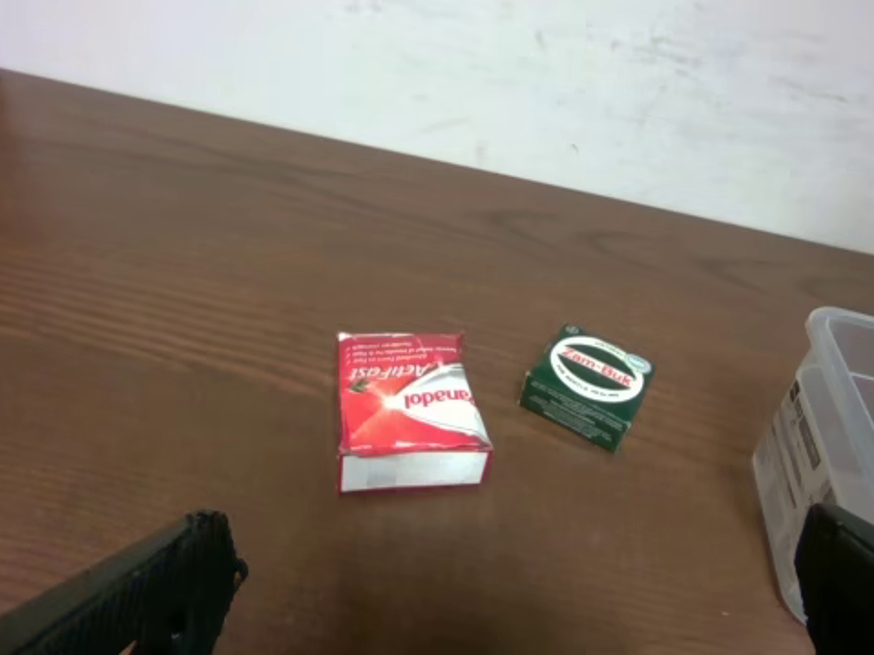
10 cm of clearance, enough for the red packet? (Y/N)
Y
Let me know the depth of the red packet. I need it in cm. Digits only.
26.7
